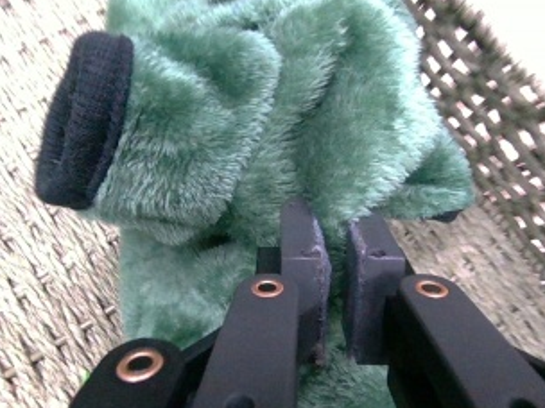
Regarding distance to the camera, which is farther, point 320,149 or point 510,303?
point 510,303

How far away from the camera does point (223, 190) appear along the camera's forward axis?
0.405ft

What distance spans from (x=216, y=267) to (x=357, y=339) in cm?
5.0

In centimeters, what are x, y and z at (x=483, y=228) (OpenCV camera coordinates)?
(9.5, 1.1, 17.1)

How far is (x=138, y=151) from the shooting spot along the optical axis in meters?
0.121

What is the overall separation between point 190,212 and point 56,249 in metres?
0.081

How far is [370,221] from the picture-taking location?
0.092 meters

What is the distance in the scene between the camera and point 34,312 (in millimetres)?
162

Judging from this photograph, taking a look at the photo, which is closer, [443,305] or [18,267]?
[443,305]

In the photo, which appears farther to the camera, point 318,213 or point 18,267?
point 18,267

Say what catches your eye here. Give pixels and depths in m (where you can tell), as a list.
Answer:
- black knit cuff (85, 122)
- green garment (269, 102): 0.107 m

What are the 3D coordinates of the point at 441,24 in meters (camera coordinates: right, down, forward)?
(0.060, -0.064, 0.133)

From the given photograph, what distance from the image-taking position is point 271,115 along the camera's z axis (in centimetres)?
10.7

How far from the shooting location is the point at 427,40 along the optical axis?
145 millimetres

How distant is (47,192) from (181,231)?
36 millimetres

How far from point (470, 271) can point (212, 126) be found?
0.126m

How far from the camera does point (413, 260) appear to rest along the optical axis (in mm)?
167

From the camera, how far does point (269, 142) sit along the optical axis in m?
0.108
